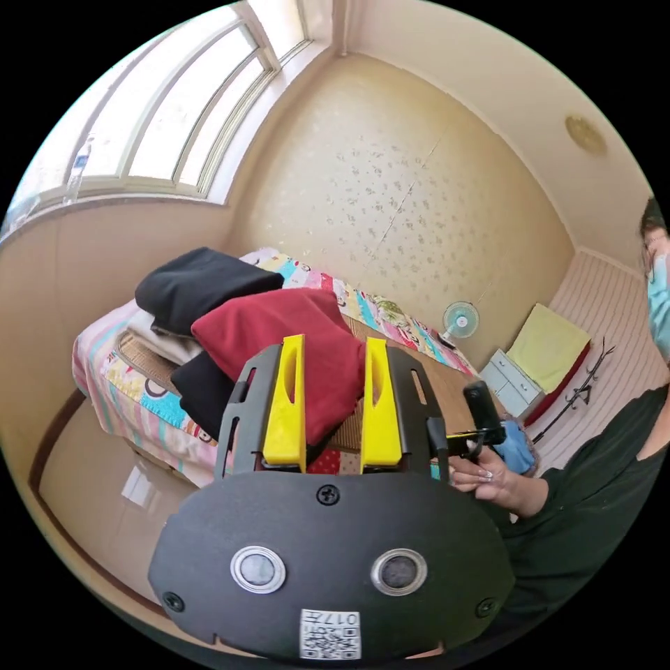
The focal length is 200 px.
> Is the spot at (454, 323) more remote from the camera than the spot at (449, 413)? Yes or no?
Yes.
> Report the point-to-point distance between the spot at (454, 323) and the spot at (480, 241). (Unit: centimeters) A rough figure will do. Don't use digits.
One hundred twelve centimetres.
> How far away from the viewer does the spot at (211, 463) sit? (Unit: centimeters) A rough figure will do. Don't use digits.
Thirty-three centimetres.
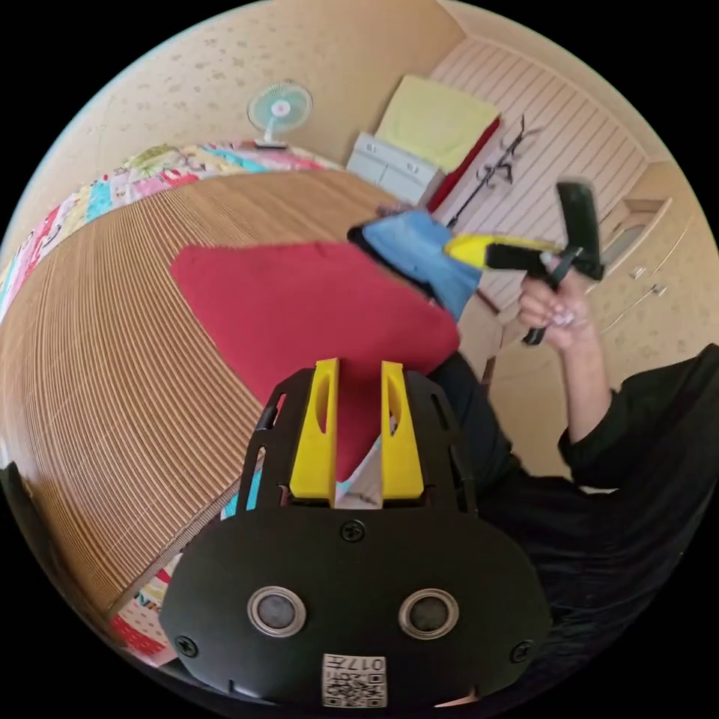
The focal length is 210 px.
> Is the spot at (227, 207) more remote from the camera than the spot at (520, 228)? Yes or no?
No.
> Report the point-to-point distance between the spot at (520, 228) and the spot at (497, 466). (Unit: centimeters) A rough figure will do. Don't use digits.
Two hundred seventy-four centimetres.
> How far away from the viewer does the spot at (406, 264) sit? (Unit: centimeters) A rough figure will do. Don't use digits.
Forty-seven centimetres.
